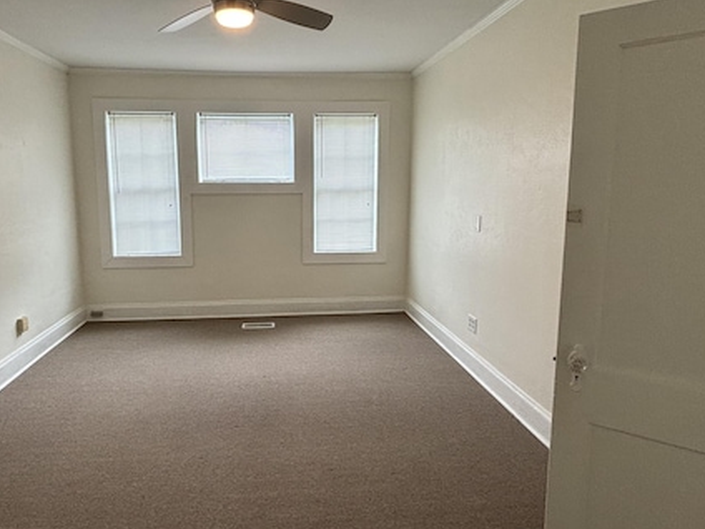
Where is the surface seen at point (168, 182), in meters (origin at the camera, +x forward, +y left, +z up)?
(4.27, 1.93, 0.86)

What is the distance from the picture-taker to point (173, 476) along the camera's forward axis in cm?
216

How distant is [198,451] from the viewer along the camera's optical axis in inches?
92.9

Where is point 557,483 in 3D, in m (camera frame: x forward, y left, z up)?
(1.63, -0.68, -0.73)

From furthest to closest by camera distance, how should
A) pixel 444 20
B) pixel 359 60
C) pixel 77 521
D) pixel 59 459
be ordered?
pixel 359 60
pixel 444 20
pixel 59 459
pixel 77 521

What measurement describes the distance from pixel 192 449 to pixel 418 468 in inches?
47.6

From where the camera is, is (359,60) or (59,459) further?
(359,60)

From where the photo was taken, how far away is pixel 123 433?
2.48 meters

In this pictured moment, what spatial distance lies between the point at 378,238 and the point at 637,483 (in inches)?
139

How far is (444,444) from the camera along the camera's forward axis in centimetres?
257

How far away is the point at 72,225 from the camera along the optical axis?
401cm

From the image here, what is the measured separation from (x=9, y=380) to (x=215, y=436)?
1.83 m

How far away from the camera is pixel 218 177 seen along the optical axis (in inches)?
172

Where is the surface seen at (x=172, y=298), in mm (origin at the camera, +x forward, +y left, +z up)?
(4481, 1951, -354)

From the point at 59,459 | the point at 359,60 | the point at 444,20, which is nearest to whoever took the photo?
the point at 59,459

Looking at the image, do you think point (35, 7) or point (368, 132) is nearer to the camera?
point (35, 7)

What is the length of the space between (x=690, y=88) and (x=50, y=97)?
4.39 m

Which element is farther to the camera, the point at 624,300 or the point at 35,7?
the point at 35,7

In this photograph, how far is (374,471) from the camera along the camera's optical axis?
230 centimetres

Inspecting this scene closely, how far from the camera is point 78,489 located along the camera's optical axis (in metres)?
2.02

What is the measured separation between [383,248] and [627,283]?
11.4 feet

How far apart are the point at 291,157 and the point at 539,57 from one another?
2.59 m

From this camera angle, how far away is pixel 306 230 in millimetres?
4620
